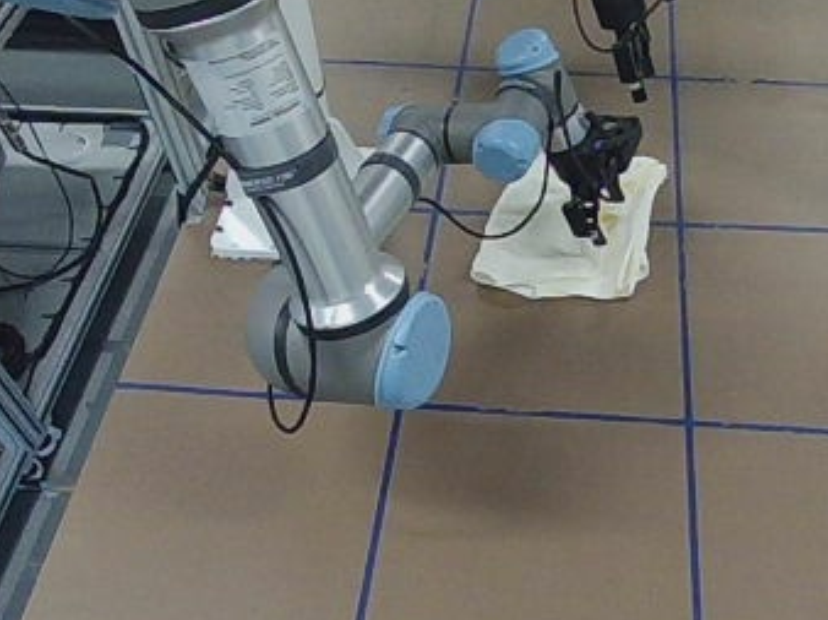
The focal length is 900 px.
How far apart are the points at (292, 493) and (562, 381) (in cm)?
40.0
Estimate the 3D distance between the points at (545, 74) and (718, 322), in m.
0.444
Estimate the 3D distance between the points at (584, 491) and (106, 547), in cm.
60.2
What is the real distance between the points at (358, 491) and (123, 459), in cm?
31.9
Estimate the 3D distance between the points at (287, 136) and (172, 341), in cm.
68.8
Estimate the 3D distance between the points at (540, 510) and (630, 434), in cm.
17.1
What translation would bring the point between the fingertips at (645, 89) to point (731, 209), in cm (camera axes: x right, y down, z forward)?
15.0, 17.7, 5.7
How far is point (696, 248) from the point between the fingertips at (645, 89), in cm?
26.7
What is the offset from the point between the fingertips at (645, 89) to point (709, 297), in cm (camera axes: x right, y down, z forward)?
8.7, 34.2, -6.7
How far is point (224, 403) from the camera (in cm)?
125.7
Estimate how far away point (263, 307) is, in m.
0.919
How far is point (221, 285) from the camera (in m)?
1.384
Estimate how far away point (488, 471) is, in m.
1.193
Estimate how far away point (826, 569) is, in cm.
111.5
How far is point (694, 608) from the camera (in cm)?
108.2
